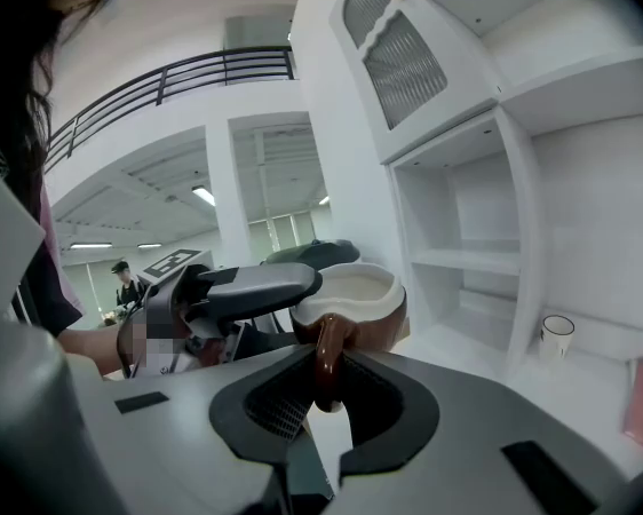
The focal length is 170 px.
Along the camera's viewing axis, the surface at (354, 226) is 1200 millimetres out.
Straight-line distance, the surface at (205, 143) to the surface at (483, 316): 2844 millimetres.
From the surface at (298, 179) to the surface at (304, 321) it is 3898 millimetres.
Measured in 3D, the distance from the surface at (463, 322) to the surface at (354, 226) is 914 millimetres.
